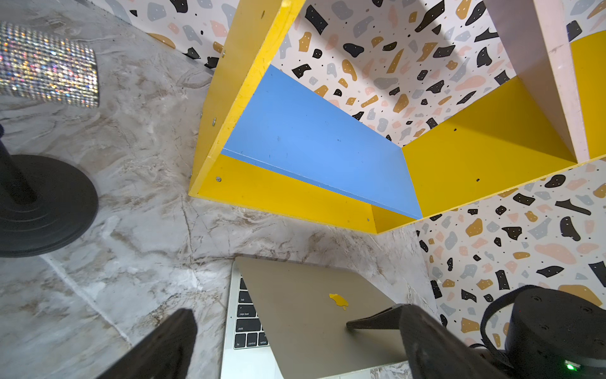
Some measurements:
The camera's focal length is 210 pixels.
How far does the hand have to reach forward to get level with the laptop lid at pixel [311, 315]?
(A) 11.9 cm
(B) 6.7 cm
(A)
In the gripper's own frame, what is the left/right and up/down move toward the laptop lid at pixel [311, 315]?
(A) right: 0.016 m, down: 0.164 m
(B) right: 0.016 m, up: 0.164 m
(A)
